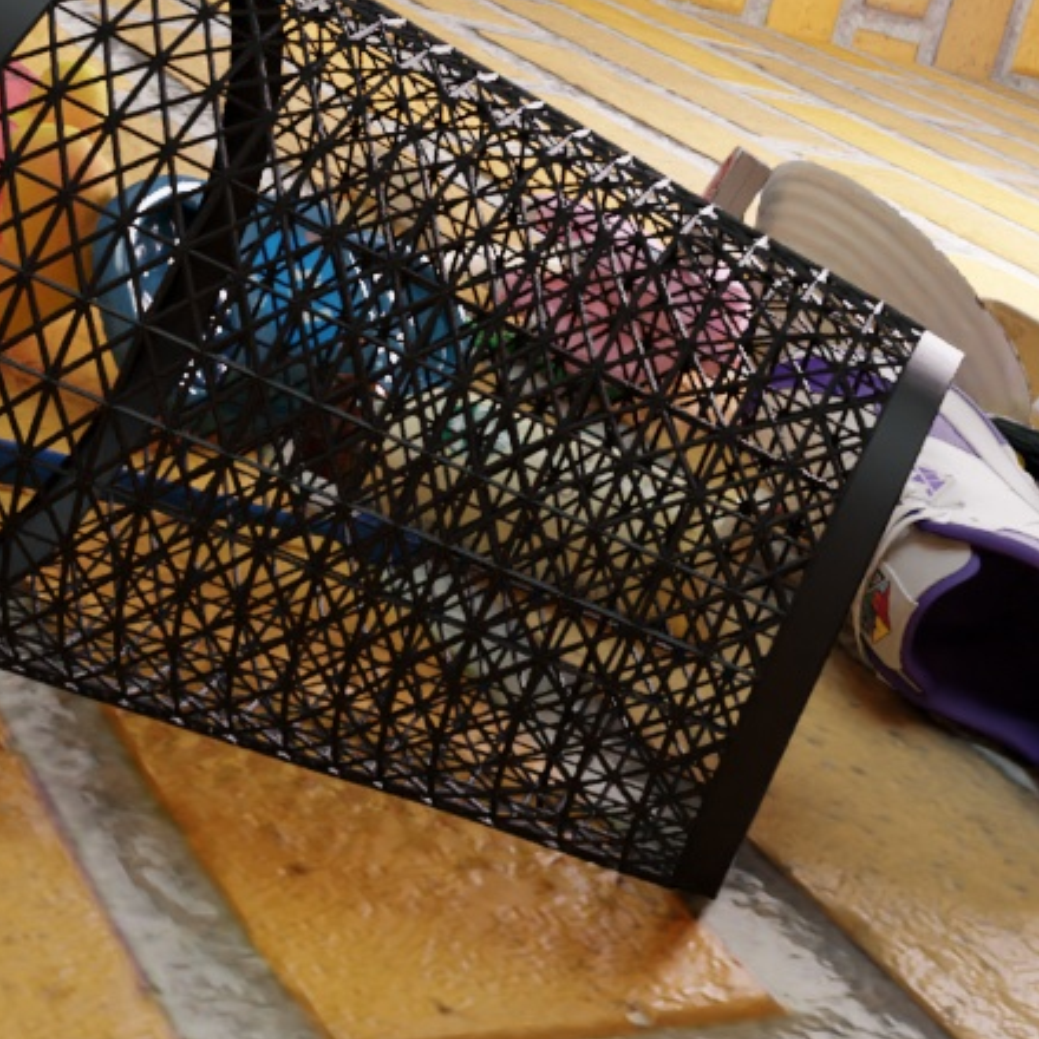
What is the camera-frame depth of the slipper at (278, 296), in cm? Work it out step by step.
Edges: (93, 277), (464, 341)
Actual span across the line of sight ≈ 15.0 cm
Apparent span = √((464 - 93)² + (341 - 277)²) = 376 px
Focal length ≈ 2170 px
Depth = focal length × actual span / apparent span = 2170 × 15.0 / 376 = 86.6 cm
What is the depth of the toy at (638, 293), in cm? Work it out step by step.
Edges: (521, 229), (751, 329)
Actual span across the line of sight ≈ 12.3 cm
Apparent span = √((751 - 521)² + (329 - 229)²) = 251 px
Depth = focal length × actual span / apparent span = 2170 × 12.3 / 251 = 106.3 cm
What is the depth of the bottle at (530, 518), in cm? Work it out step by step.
Edges: (324, 390), (755, 532)
Actual span across the line of sight ≈ 16.3 cm
Apparent span = √((755 - 324)² + (532 - 390)²) = 454 px
Depth = focal length × actual span / apparent span = 2170 × 16.3 / 454 = 77.9 cm
